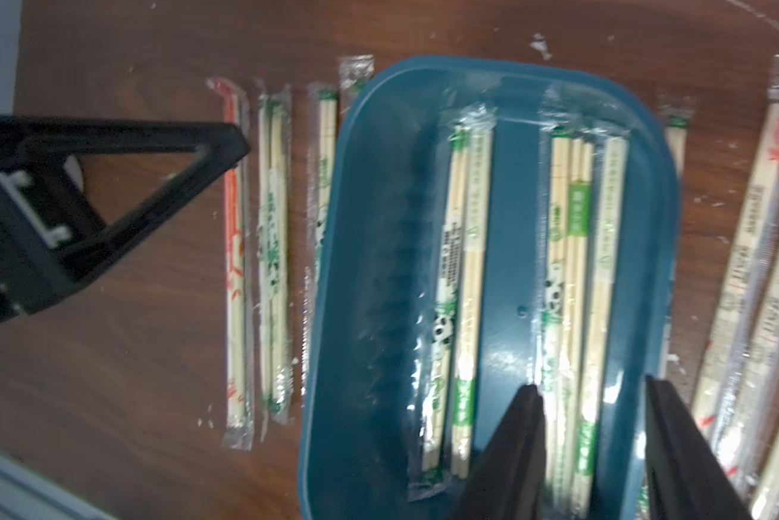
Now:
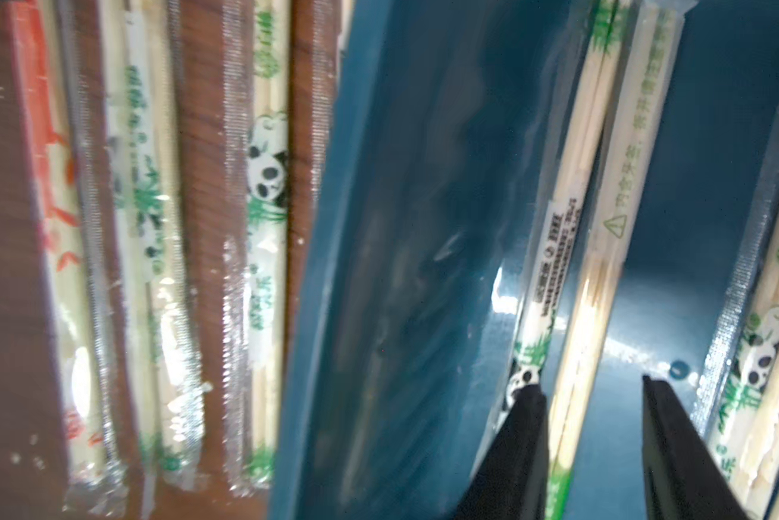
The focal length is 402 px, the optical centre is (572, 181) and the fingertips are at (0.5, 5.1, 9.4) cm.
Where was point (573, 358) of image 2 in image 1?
[466, 306]
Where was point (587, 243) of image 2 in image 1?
[464, 244]
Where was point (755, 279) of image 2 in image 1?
[545, 252]
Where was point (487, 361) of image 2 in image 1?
[425, 320]
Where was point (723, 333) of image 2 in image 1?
[537, 285]
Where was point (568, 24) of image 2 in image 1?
[440, 144]
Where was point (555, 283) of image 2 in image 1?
[452, 267]
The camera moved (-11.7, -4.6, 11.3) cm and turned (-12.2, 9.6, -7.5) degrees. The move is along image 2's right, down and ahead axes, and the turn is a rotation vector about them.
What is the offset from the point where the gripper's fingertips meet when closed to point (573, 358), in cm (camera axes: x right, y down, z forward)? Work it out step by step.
Match in image 1: (466, 306)
Lens distortion: small
Corrected for the turn = (466, 306) rotated by (12.2, -9.6, 7.5) degrees = (385, 202)
Shift in x = 385 − 573 = -188 px
Pixels from centre = 385 − 572 = -187 px
Depth = (focal length × move right − pixels from centre × move ahead) / shift = (402 × (-11.7) − (-187) × 11.3) / (-188) = (-4703.4 − (-2113.1)) / (-188) = -2590.3 / (-188) = 13.8 cm
Right of the camera ≈ 0.0 cm
Down from the camera ≈ 5.7 cm
Offset = (right, down, depth) − fingertips = (0.0, 5.7, 13.8) − (0.5, 5.1, 9.4) = (-0.5, 0.6, 4.4) cm
Between the fingers? no
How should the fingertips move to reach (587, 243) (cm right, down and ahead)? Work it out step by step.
Match in image 1: (464, 244)
Lens distortion: small
Corrected for the turn = (464, 244) rotated by (12.2, -9.6, 7.5) degrees = (387, 139)
Shift in x = 387 − 587 = -200 px
Pixels from centre = 387 − 572 = -185 px
Depth = (focal length × move right − pixels from centre × move ahead) / shift = (402 × (-11.7) − (-185) × 11.3) / (-200) = (-4703.4 − (-2090.5)) / (-200) = -2612.9 / (-200) = 13.1 cm
Right of the camera = (x − centre x) × depth / focal length = (587 − 572) × 13.1 / 402 = 0.5 cm
Down from the camera = (y − centre y) × depth / focal length = (243 − 181) × 13.1 / 402 = 2.0 cm
Offset = (right, down, depth) − fingertips = (0.5, 2.0, 13.1) − (0.5, 5.1, 9.4) = (0.0, -3.1, 3.7) cm
Between the fingers? no
